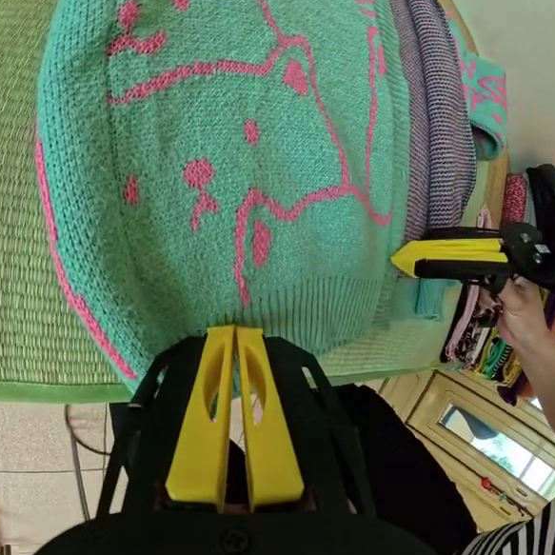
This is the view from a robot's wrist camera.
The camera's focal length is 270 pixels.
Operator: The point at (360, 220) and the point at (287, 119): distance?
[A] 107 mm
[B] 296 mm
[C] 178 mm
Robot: A
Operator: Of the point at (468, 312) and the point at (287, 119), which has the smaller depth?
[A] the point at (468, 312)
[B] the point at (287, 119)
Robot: B
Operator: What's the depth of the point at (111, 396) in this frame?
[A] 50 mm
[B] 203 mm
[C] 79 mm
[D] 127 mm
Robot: D
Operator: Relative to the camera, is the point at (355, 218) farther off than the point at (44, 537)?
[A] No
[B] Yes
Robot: A
